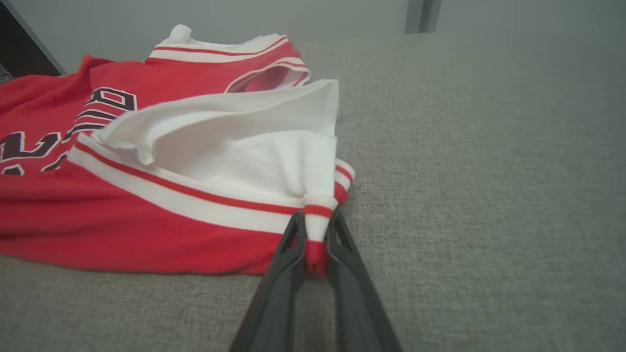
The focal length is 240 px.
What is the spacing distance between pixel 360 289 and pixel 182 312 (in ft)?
0.247

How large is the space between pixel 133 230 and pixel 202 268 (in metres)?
0.041

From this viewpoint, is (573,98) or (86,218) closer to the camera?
(86,218)

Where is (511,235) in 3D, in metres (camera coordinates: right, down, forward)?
(0.087, 0.018, 0.104)

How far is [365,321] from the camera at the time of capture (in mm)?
56

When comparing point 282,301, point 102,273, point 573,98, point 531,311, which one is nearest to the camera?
point 282,301

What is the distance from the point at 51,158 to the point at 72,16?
69.0 cm

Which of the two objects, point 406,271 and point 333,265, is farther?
point 406,271

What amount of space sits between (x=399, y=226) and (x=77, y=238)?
15.4cm

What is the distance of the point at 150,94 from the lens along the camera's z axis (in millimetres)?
195

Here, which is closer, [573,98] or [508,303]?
[508,303]

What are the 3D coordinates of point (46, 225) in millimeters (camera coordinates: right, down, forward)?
(-134, 15, 115)

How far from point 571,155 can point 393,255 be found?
125 mm

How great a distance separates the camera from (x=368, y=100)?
17.2cm

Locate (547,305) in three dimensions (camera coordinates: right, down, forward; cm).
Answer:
(8.9, 4.2, 8.7)

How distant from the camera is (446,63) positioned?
0.205 metres

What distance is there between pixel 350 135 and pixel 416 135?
39 millimetres

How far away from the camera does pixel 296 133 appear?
0.124m

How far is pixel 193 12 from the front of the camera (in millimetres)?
519

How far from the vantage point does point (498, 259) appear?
9.8 cm

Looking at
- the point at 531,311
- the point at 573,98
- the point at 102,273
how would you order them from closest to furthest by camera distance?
the point at 531,311
the point at 102,273
the point at 573,98

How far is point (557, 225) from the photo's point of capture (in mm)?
105

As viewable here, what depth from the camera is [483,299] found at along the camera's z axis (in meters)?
0.090
